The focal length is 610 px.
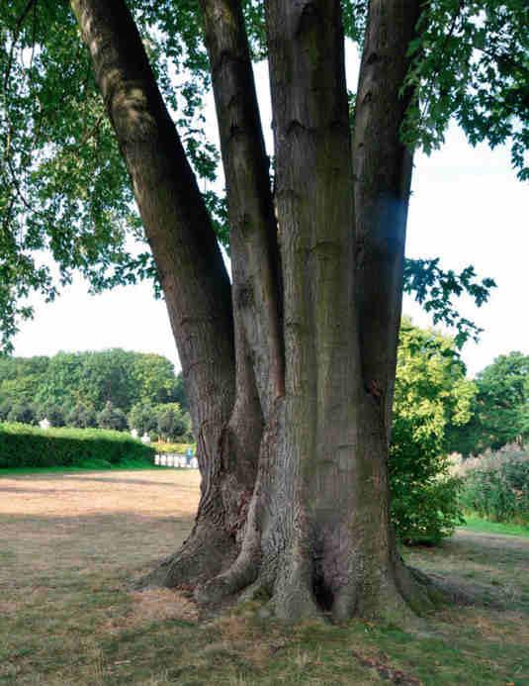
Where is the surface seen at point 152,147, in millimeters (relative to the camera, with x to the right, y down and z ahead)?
(-940, -1639, 5121)

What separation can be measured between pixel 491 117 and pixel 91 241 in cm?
639

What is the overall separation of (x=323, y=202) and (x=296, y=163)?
323 mm

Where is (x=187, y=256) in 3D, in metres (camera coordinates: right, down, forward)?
(-0.64, -0.71, 5.05)

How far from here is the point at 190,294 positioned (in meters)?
5.06

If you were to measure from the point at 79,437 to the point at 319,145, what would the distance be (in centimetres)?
3146

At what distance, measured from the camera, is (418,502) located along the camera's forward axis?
28.7 feet

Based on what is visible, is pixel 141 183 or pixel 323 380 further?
pixel 141 183

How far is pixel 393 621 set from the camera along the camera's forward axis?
401cm

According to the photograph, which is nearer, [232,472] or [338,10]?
[338,10]

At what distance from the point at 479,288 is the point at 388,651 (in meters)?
3.72

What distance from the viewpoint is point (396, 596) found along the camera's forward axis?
420 cm

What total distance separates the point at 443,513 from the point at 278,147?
6562mm

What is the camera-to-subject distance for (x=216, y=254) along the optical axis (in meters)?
5.29

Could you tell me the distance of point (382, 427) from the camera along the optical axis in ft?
15.0

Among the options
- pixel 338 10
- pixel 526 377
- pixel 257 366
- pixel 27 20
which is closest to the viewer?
pixel 338 10

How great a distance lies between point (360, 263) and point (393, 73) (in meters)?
1.47

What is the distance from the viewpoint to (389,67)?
467 cm

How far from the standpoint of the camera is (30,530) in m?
9.47

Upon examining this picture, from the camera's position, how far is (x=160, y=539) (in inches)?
353

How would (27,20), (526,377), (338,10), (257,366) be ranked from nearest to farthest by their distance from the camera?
(338,10) → (257,366) → (27,20) → (526,377)

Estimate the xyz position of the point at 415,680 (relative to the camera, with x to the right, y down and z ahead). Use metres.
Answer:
(0.78, 1.74, 3.14)

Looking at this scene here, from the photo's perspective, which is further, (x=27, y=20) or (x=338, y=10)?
(x=27, y=20)
